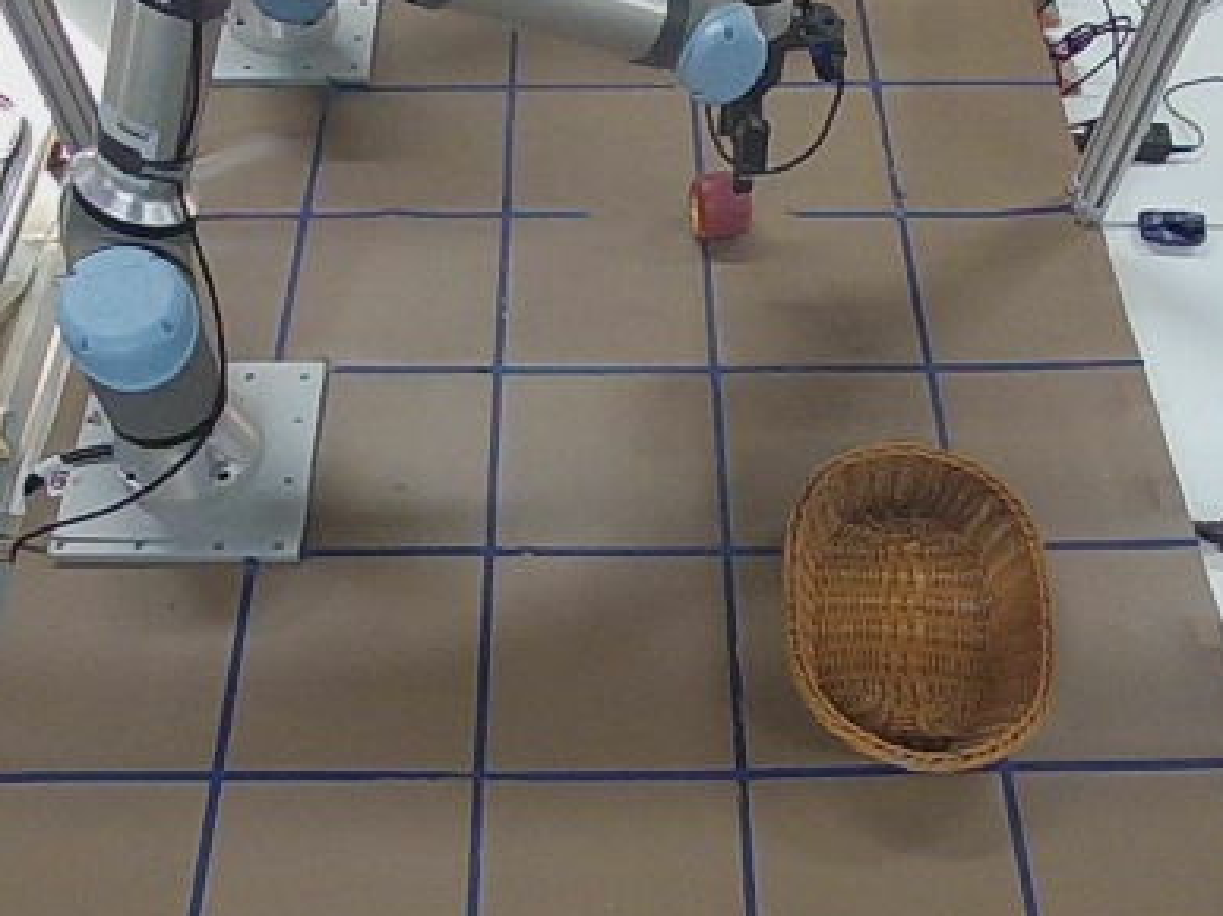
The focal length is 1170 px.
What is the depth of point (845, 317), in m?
1.327
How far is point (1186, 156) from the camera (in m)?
1.572
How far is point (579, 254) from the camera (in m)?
1.391
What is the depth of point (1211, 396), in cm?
137.4
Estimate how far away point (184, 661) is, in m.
1.123
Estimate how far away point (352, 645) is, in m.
1.129
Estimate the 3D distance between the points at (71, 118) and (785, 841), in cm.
106.5
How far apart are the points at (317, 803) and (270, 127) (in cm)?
92.4
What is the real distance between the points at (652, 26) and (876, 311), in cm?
51.0
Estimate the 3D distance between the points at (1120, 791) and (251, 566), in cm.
85.5
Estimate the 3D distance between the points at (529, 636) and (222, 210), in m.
0.712
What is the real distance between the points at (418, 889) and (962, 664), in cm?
54.0
